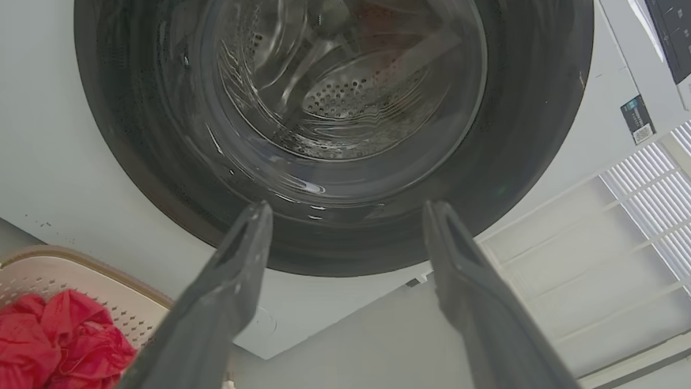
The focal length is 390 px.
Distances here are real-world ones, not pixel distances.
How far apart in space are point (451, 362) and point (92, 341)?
1233 mm

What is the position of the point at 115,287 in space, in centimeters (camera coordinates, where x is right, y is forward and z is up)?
(-28.1, 47.7, -11.3)

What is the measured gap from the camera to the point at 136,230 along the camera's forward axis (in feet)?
1.730

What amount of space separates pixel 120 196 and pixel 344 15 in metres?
0.352

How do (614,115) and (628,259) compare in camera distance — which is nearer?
(614,115)

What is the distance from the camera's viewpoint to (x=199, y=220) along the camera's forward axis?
0.480m

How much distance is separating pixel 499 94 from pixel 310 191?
25.7cm

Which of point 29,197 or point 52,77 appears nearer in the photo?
point 52,77

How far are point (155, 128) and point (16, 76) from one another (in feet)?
0.499

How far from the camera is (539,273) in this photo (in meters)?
1.958

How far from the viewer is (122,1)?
1.112ft

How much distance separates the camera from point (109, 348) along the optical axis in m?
0.466

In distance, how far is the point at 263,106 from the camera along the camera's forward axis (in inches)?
18.95

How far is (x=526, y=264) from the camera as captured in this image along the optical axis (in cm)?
199.1

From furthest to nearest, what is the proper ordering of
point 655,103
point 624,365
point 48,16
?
point 624,365
point 655,103
point 48,16

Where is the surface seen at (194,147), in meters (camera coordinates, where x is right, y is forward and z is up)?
(-0.170, 0.440, 0.053)

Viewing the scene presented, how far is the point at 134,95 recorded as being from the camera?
1.281 ft

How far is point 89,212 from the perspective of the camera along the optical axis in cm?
50.8

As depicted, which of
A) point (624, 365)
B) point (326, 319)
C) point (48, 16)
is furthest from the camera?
point (624, 365)

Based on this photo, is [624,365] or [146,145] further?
[624,365]

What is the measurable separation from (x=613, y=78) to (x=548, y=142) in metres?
0.105

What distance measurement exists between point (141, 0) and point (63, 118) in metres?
0.180

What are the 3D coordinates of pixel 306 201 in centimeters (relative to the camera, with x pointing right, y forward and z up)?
(-5.2, 50.7, -0.9)
